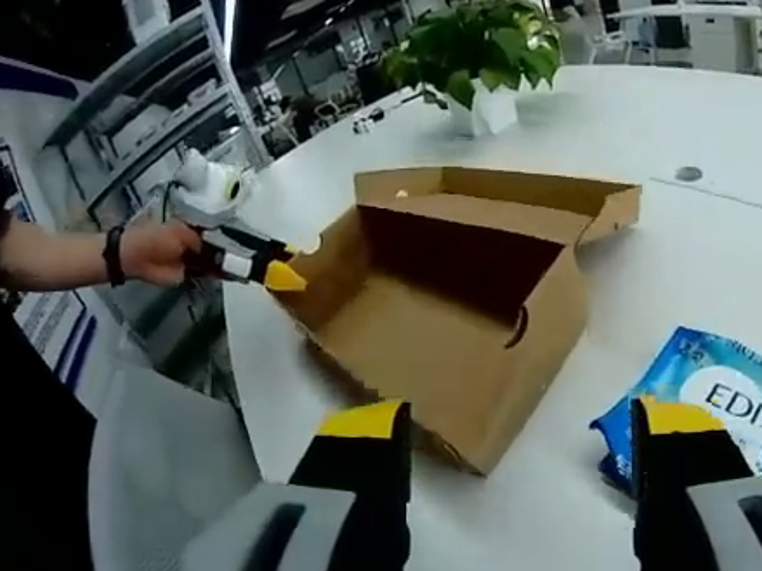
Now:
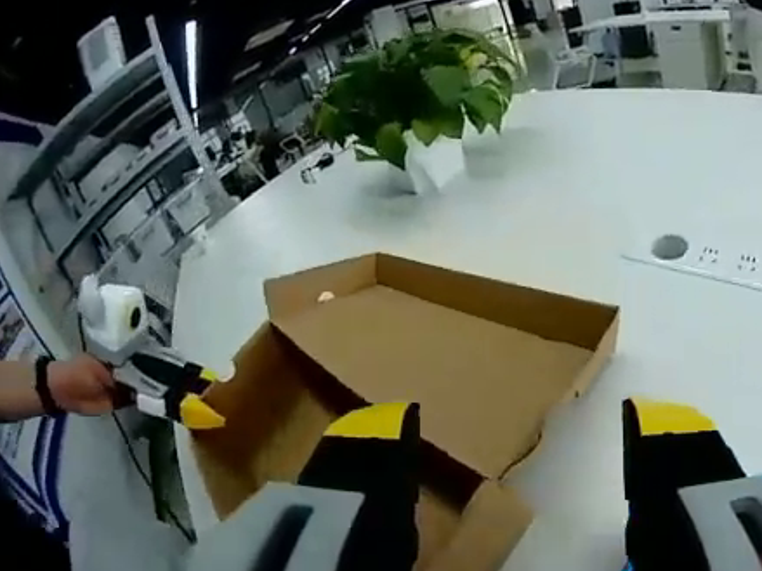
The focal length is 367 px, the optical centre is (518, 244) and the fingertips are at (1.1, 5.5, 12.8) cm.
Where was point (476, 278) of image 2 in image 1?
[528, 175]
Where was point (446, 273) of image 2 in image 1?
[505, 174]
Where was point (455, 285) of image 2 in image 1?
[511, 183]
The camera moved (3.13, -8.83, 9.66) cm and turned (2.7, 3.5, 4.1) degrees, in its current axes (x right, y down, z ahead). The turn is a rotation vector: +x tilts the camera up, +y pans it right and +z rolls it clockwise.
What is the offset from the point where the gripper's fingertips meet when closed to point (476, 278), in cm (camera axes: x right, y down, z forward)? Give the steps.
Match in image 1: (528, 175)
Lens distortion: small
With the camera's turn undone = (528, 175) rotated by (-2.7, -3.5, -4.1) degrees = (501, 193)
Parallax in y = 193 - 278 = -85 px
Pixels from centre = 193 - 244 = -51 px
Depth = (focal length · move down - pixels from centre · move ahead) / parallax = (367 · (-8.83) - (-51) · 9.66) / (-85) = (-3240.61 - (-492.66)) / (-85) = -2747.95 / (-85) = 32.3 cm
Right of the camera = (x - centre x) · depth / focal length = (476 - 518) · 32.3 / 367 = -3.7 cm
Down from the camera = (y - centre y) · depth / focal length = (278 - 244) · 32.3 / 367 = 3.0 cm
From the fingertips = (right, down, depth) - fingertips = (-3.7, 3.0, 32.3) - (1.1, 5.5, 12.8) = (-4.8, -2.5, 19.5) cm
Between the fingers? no
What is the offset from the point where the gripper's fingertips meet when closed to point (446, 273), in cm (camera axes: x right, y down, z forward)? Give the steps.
Match in image 1: (505, 174)
Lens distortion: small
With the camera's turn undone = (505, 174) rotated by (-2.7, -3.5, -4.1) degrees = (478, 193)
Parallax in y = 193 - 273 = -80 px
Pixels from centre = 193 - 244 = -51 px
Depth = (focal length · move down - pixels from centre · move ahead) / parallax = (367 · (-8.83) - (-51) · 9.66) / (-80) = (-3240.61 - (-492.66)) / (-80) = -2747.95 / (-80) = 34.3 cm
Right of the camera = (x - centre x) · depth / focal length = (446 - 518) · 34.3 / 367 = -6.7 cm
Down from the camera = (y - centre y) · depth / focal length = (273 - 244) · 34.3 / 367 = 2.7 cm
From the fingertips = (right, down, depth) - fingertips = (-6.7, 2.7, 34.3) - (1.1, 5.5, 12.8) = (-7.8, -2.8, 21.5) cm
Between the fingers? no
